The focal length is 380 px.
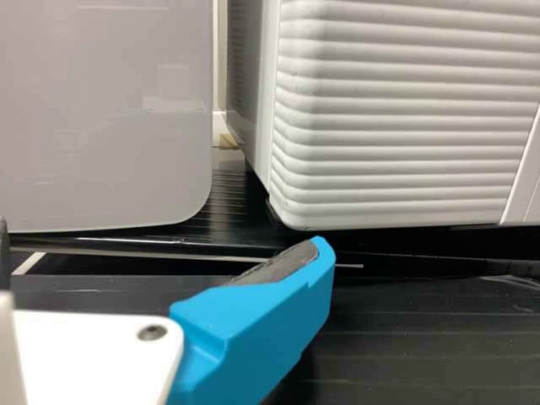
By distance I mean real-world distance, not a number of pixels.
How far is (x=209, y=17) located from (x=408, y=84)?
0.127m

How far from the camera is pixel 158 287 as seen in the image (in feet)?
0.839

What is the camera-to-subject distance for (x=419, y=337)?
22.5 cm

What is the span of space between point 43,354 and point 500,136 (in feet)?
0.872

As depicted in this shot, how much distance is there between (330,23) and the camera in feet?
0.662

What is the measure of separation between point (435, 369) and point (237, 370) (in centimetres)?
15.9

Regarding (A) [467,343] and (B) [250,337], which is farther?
(A) [467,343]

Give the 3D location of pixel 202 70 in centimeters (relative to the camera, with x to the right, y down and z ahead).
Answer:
(-4.3, -8.5, 24.7)

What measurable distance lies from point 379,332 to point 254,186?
0.731 feet

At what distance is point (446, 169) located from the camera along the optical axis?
0.818 ft

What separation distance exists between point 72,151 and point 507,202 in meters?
0.298

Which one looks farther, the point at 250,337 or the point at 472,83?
the point at 472,83

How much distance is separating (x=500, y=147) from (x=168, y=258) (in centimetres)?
24.7

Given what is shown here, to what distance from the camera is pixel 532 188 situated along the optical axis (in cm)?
26.3

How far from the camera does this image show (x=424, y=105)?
22.8 cm

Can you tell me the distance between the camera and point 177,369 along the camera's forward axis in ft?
0.245

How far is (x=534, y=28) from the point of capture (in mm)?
217

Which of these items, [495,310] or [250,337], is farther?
[495,310]

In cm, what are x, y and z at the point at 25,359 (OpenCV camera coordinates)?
(-4.2, 2.7, 6.6)

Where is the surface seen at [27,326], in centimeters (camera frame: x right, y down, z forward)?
(-4.6, 2.4, 7.3)

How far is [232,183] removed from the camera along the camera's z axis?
0.415m
